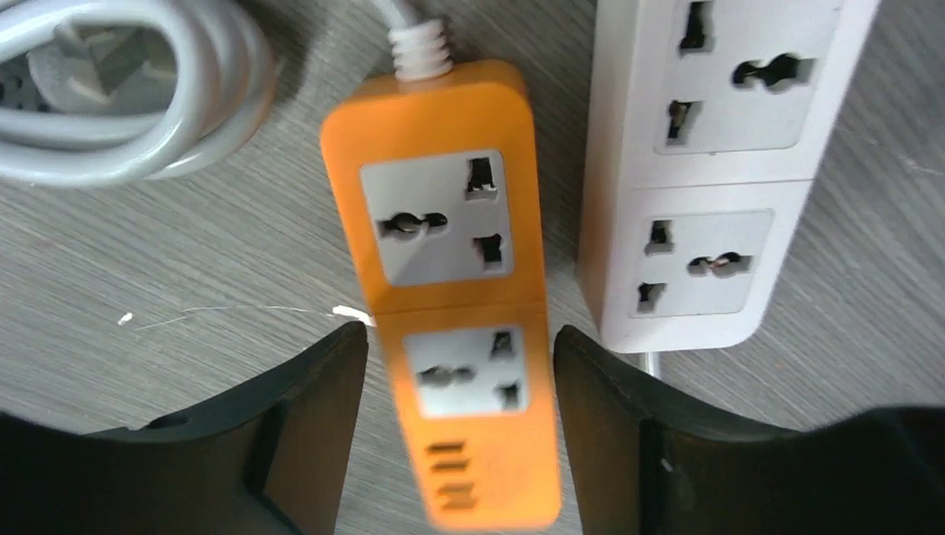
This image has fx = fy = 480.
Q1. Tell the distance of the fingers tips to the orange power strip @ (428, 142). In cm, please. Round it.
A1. 7 centimeters, roughly.

